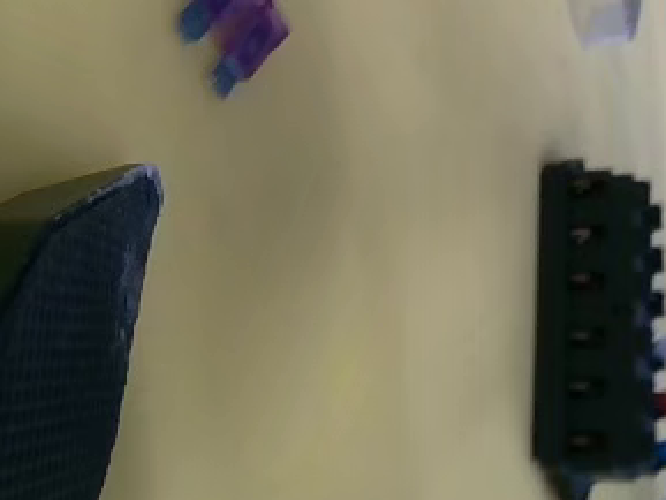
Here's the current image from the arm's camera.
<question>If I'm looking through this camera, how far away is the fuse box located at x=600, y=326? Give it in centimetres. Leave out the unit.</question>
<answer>27.0</answer>
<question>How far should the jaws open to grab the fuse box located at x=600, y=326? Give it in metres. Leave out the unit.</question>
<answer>0.035</answer>
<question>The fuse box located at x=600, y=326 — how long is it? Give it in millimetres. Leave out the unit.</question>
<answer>93</answer>
